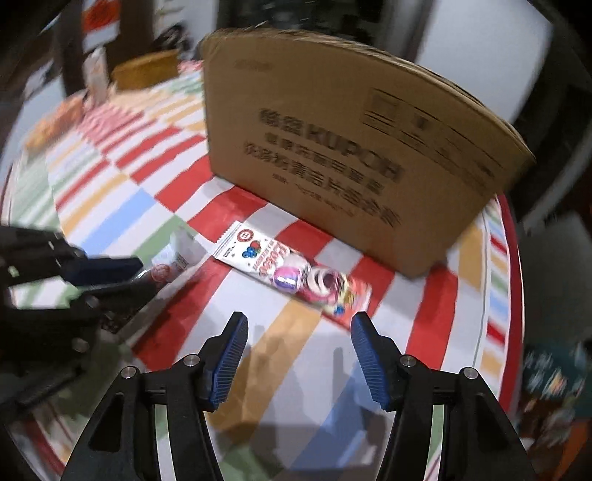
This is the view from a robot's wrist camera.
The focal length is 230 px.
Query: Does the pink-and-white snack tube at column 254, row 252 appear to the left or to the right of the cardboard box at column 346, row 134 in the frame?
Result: left
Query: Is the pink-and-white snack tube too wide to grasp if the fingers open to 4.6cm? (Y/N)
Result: N
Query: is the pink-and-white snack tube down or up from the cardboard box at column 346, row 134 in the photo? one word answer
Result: down
